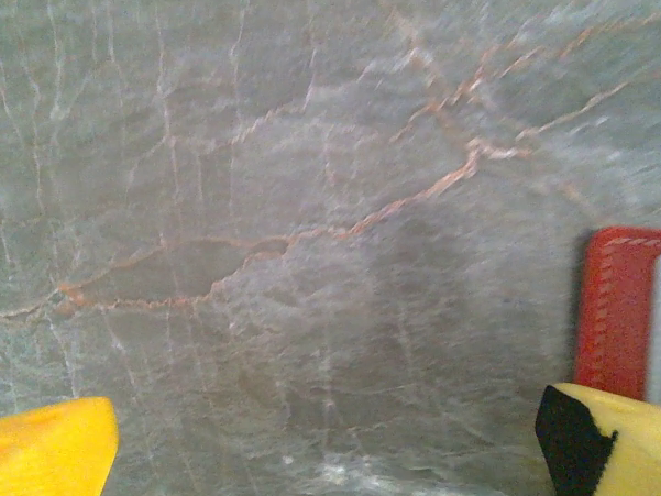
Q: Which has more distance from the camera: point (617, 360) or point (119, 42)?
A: point (119, 42)
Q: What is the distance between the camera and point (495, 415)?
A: ~0.108 m
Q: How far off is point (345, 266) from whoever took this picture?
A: ~0.115 m
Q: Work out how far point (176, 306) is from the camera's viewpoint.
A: ~0.123 m
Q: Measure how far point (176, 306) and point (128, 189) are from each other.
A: ~0.038 m
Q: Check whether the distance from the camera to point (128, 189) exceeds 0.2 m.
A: no
